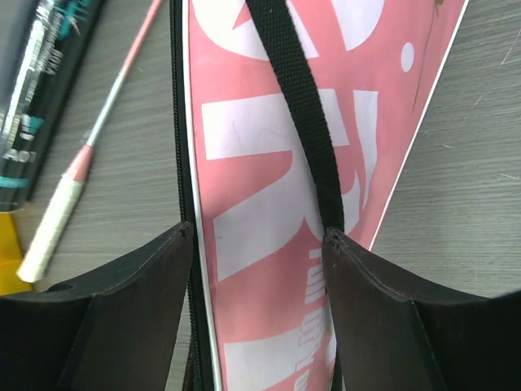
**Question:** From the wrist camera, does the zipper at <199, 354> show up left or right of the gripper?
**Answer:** Left

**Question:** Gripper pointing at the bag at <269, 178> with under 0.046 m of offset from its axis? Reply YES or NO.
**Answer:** YES

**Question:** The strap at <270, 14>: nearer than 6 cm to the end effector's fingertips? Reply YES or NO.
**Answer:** NO

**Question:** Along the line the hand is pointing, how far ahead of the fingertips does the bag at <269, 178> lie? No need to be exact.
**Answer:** About 0.02 m

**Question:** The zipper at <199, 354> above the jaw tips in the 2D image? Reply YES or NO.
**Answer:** NO

